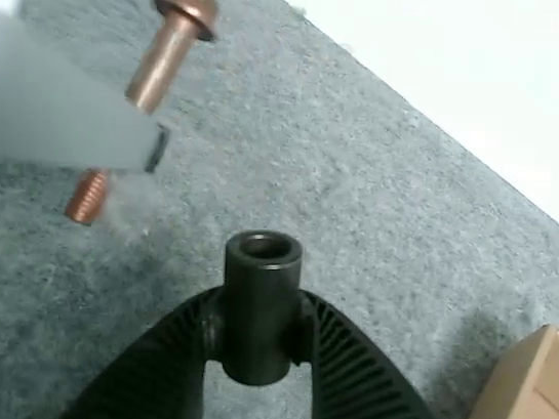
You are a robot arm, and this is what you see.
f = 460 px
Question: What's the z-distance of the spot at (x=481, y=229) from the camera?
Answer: approx. 36.0 centimeters

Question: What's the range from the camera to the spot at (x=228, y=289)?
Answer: approx. 11.6 centimeters

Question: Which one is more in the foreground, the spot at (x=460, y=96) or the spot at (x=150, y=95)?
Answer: the spot at (x=150, y=95)

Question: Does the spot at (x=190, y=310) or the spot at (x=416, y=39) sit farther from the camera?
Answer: the spot at (x=416, y=39)

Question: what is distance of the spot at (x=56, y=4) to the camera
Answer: approx. 30.6 centimeters

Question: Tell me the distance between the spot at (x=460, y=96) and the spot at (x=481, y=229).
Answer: approx. 13.3 centimeters

